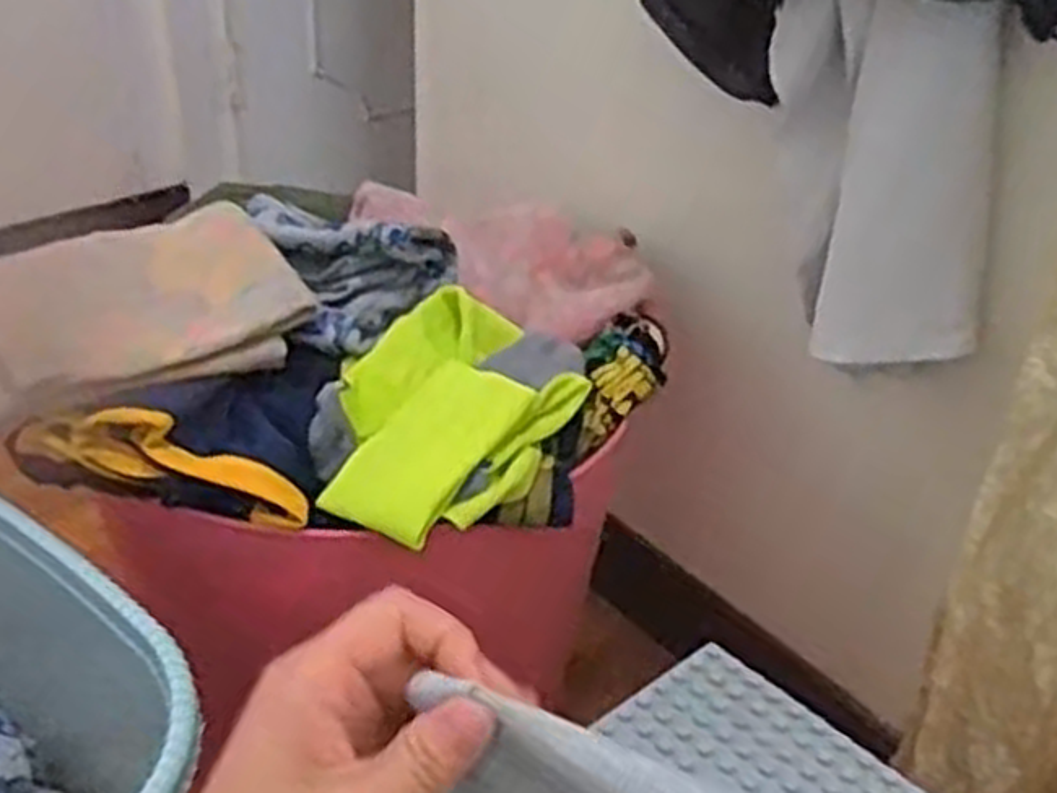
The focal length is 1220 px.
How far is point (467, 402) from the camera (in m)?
0.781
